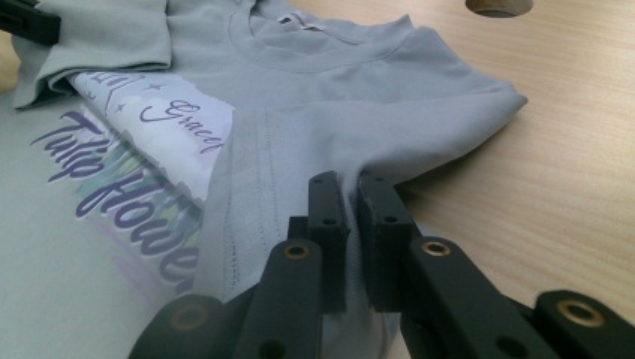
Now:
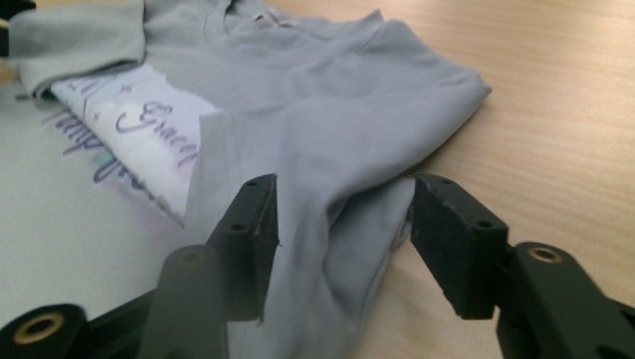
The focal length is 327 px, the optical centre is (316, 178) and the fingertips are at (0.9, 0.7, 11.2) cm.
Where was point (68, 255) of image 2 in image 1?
[41, 301]
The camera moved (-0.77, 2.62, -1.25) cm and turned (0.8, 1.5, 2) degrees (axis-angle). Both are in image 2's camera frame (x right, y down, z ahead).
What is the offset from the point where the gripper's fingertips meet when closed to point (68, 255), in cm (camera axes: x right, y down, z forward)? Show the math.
Match in image 1: (41, 301)
Lens distortion: small
Corrected for the turn = (41, 301) rotated by (-0.8, -1.5, -2) degrees = (29, 319)
Parallax in y = 319 - 255 = 64 px
Pixels from centre = 319 - 178 = 141 px
Depth = (focal length * move down - pixels from centre * move ahead) / parallax = (327 * 2.62 - 141 * (-1.25)) / 64 = (856.74 - (-176.25)) / 64 = 1032.99 / 64 = 16.1 cm
Right of the camera: about -12.4 cm
Down from the camera: about 3.8 cm
Offset = (right, down, depth) - fingertips = (-12.4, 3.8, 16.1) - (0.9, 0.7, 11.2) = (-13.3, 3.1, 4.9) cm
Would the fingertips close on that exact spot? no
